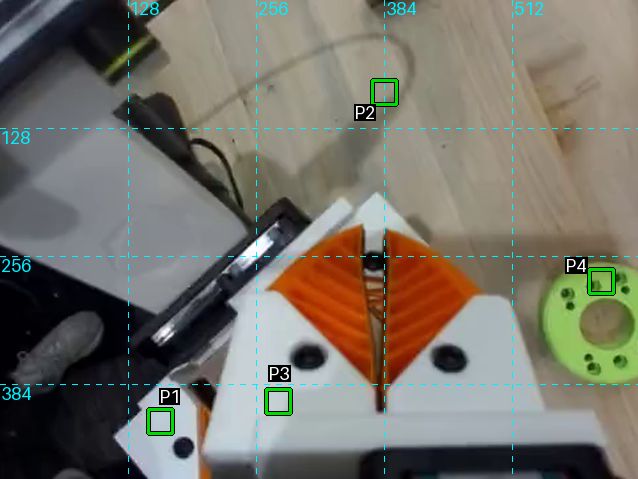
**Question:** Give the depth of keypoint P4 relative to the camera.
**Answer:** 339 mm

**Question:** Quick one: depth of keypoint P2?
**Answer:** 400 mm

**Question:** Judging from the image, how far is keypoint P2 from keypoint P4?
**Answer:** 224 mm

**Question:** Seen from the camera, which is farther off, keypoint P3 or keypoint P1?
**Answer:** Keypoint P1

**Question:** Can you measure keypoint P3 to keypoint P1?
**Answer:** 159 mm

